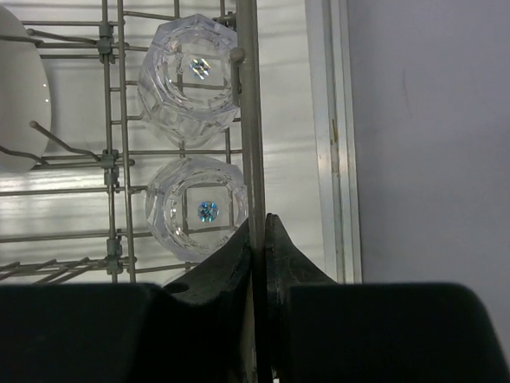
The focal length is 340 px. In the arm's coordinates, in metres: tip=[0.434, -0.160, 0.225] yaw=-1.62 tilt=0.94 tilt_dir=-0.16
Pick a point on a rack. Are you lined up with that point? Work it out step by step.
Rack: pixel (109, 48)
Spot straight below the gripper: (244, 209)
Offset right in the picture ≈ -0.117 m
Offset up in the picture ≈ 0.141 m
Picture right, in the arm's axes = (cos(yaw), sin(yaw)) = (cos(-1.62), sin(-1.62)) = (-0.049, -0.999)
Picture up, in the arm's axes = (-sin(yaw), cos(yaw)) = (0.999, -0.049)
Move = offset right × picture right + offset up × picture up = -0.117 × (-0.049, -0.999) + 0.141 × (0.999, -0.049) = (0.147, 0.110) m
Target = tip + move = (0.434, -0.160) + (0.147, 0.110) = (0.581, -0.050) m
Distance to move = √(0.147² + 0.110²) = 0.184 m
Lined up (within 0.02 m)? 0.184 ≥ 0.02, so no
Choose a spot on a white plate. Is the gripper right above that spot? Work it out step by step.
White plate: pixel (22, 84)
Spot straight below the gripper: (244, 209)
Offset right in the picture ≈ -0.180 m
Offset up in the picture ≈ 0.106 m
Picture right, in the arm's axes = (cos(yaw), sin(yaw)) = (cos(-1.62), sin(-1.62)) = (-0.049, -0.999)
Picture up, in the arm's axes = (-sin(yaw), cos(yaw)) = (0.999, -0.049)
Move = offset right × picture right + offset up × picture up = -0.180 × (-0.049, -0.999) + 0.106 × (0.999, -0.049) = (0.115, 0.175) m
Target = tip + move = (0.434, -0.160) + (0.115, 0.175) = (0.549, 0.015) m
Distance to move = √(0.115² + 0.175²) = 0.209 m
Lined up (within 0.02 m)? 0.209 ≥ 0.02, so no
